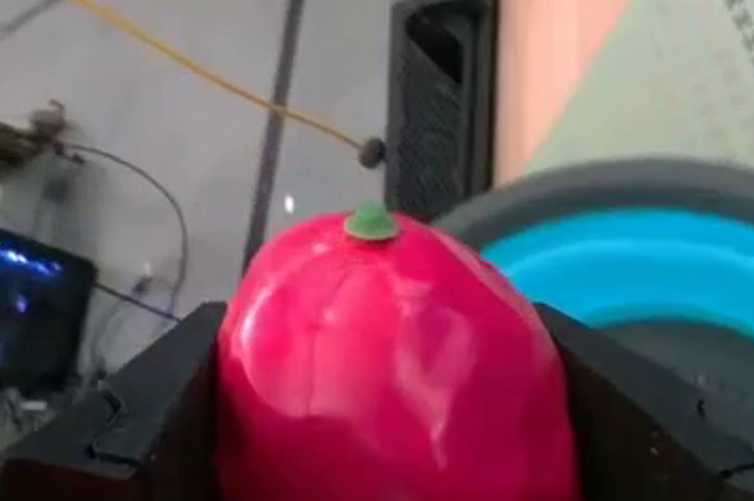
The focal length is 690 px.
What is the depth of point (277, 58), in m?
2.255
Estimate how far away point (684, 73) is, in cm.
28.3
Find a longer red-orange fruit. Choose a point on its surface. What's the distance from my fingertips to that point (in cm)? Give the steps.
Where the fingertips would meet: at (379, 328), depth ≈ 11.0 cm
Longer red-orange fruit: at (389, 393), depth ≈ 7.6 cm
Ahead = object depth − fingertip depth = 7.6 − 11.0 = -3.4 cm
Right of the fingertips ≈ -0.2 cm
Down from the fingertips ≈ 0.1 cm
Straight-line distance = √(ahead² + right² + down²) = √((-3.4)² + (-0.2)² + 0.1²) = 3.4 cm
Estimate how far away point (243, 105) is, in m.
2.293
